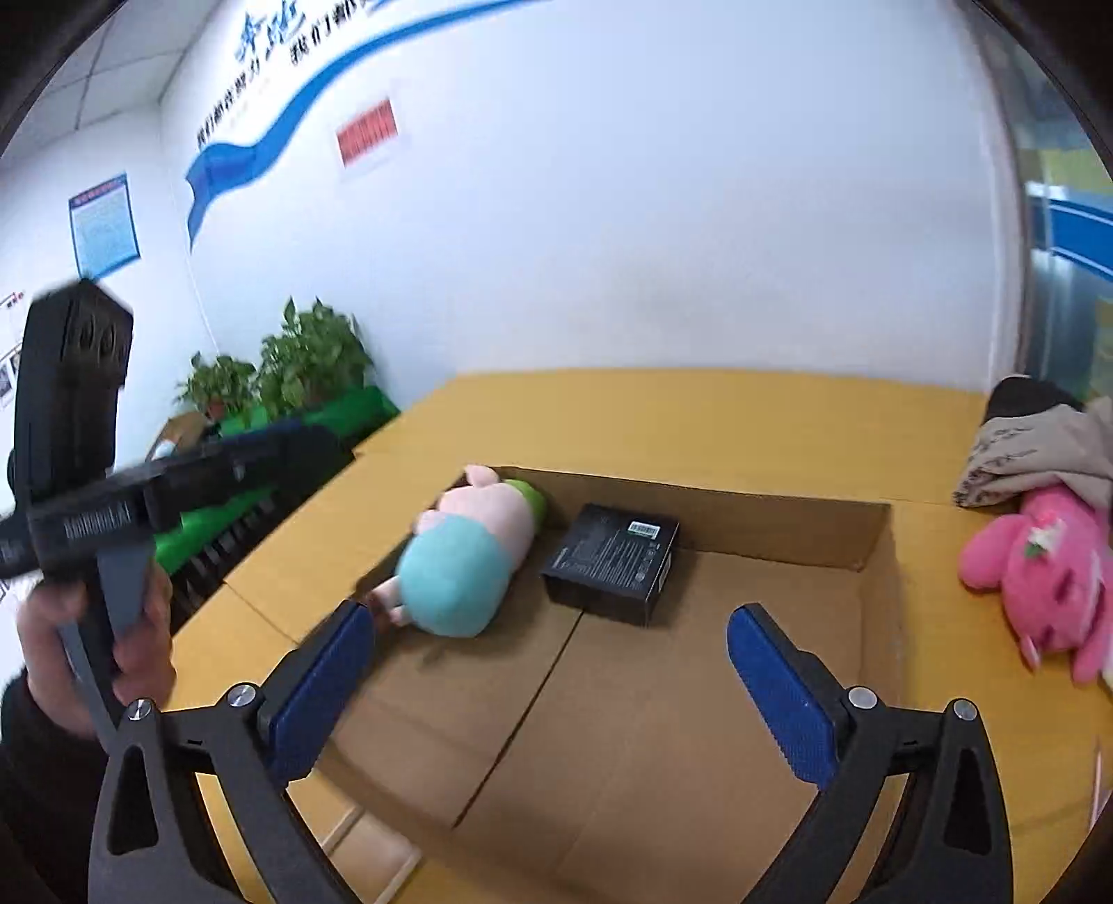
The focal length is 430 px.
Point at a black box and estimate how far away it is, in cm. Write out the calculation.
Position in the image: (612, 563)
Edges: (559, 548), (667, 575)
Size in pixels = √((667 − 559)² + (575 − 548)²) = 111 px
Physical size ≈ 10.1 cm
Depth = focal length × physical size ÷ size in pixels = 430 × 10.1 ÷ 111 = 39.1 cm
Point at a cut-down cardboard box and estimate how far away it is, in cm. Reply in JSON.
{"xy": [565, 754], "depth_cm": 27.3}
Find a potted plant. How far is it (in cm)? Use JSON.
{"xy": [318, 359], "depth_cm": 112.7}
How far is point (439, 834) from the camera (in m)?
0.23
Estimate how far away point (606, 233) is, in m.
0.73
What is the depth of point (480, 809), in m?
0.24
